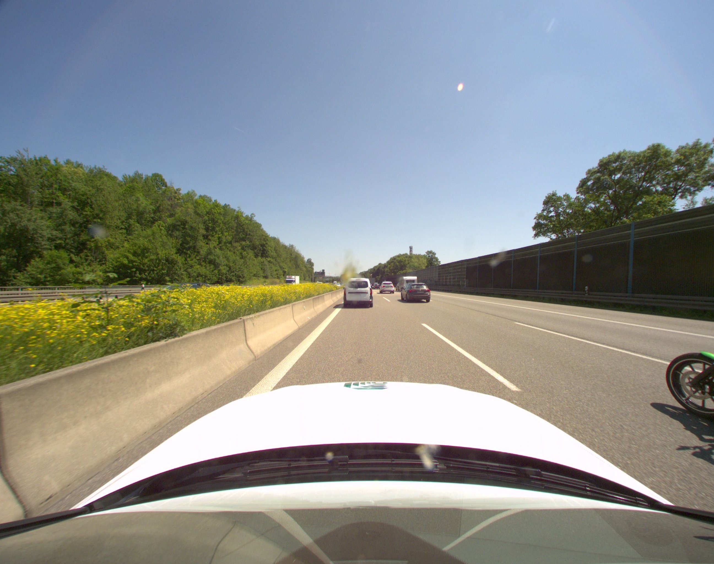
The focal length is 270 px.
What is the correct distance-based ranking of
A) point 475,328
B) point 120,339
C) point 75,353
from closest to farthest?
1. point 75,353
2. point 120,339
3. point 475,328

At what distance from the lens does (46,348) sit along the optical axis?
2254 mm

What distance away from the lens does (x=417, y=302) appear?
780 inches

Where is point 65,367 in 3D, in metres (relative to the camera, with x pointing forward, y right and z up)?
(2.61, -2.90, -0.84)

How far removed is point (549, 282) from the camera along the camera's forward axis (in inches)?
872

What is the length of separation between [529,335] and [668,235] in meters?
13.0

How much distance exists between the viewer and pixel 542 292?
2292cm

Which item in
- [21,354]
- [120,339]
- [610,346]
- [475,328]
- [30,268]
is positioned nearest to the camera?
[21,354]

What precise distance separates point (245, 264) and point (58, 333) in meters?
68.0

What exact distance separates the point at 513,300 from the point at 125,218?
58.8 m

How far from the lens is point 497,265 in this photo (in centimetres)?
3056

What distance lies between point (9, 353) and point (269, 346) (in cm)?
399

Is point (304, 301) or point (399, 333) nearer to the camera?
point (399, 333)

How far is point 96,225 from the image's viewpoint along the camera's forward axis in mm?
40629

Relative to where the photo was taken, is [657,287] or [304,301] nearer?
[304,301]

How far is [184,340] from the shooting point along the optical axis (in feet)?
11.5

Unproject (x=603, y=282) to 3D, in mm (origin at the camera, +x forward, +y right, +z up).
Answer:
(17214, 15545, -113)

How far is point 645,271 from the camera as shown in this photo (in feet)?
48.1

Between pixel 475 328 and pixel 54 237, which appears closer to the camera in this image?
pixel 475 328

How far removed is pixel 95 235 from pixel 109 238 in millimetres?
2547

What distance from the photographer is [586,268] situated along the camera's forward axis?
60.8 ft

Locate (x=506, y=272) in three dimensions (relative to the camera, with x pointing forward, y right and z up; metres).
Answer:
(28.61, 15.52, 0.85)

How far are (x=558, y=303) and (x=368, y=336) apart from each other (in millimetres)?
17418
